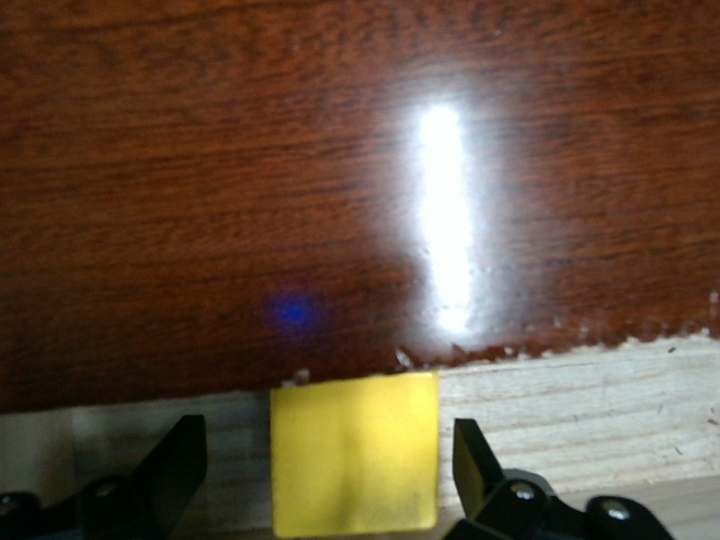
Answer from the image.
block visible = YES
